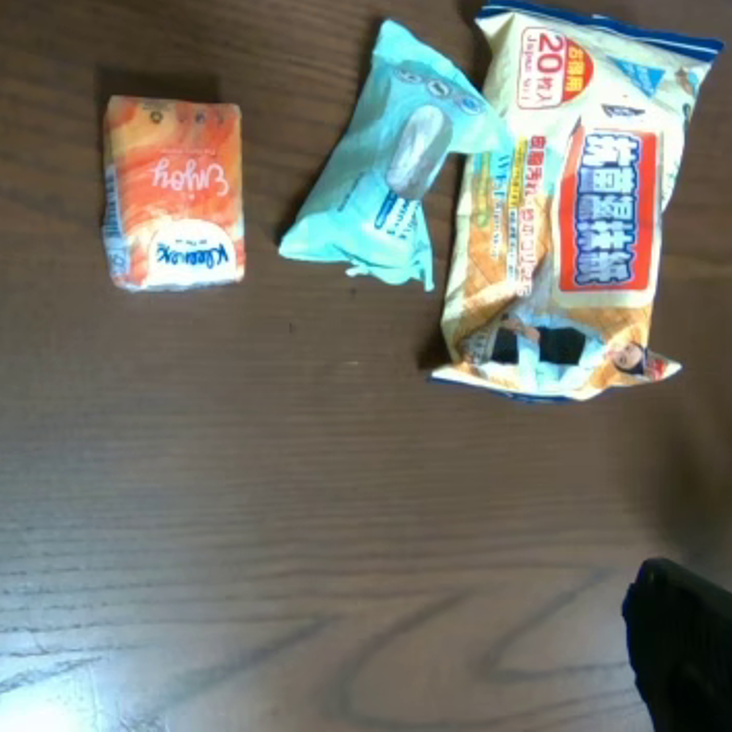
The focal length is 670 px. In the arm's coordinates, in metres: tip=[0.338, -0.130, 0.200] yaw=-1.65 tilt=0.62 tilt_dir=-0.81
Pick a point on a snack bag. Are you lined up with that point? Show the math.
Snack bag: pixel (592, 81)
Going straight down, the gripper lands at: (79, 435)
Gap right in the picture ≈ 0.221 m
Gap up in the picture ≈ 0.167 m
Picture right, in the arm's axes = (cos(yaw), sin(yaw)) = (cos(-1.65), sin(-1.65)) = (-0.079, -0.997)
Picture up, in the arm's axes = (-sin(yaw), cos(yaw)) = (0.997, -0.079)
Move = gap right * picture right + gap up * picture up = 0.221 * (-0.079, -0.997) + 0.167 * (0.997, -0.079) = (0.149, -0.234) m
Goal = tip + move = (0.338, -0.130) + (0.149, -0.234) = (0.487, -0.364) m
Distance to move = sqrt(0.149^2 + (-0.234)^2) = 0.277 m
Lined up (within 0.02 m)? 0.277 >= 0.02, so no
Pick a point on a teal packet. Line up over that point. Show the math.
Teal packet: pixel (422, 118)
Going straight down, the gripper lands at: (79, 435)
Gap right in the picture ≈ 0.137 m
Gap up in the picture ≈ 0.141 m
Picture right, in the arm's axes = (cos(yaw), sin(yaw)) = (cos(-1.65), sin(-1.65)) = (-0.079, -0.997)
Picture up, in the arm's axes = (-sin(yaw), cos(yaw)) = (0.997, -0.079)
Move = gap right * picture right + gap up * picture up = 0.137 * (-0.079, -0.997) + 0.141 * (0.997, -0.079) = (0.130, -0.148) m
Goal = tip + move = (0.338, -0.130) + (0.130, -0.148) = (0.468, -0.278) m
Distance to move = sqrt(0.130^2 + (-0.148)^2) = 0.197 m
Lined up before the move (within 0.02 m)? 0.197 >= 0.02, so no
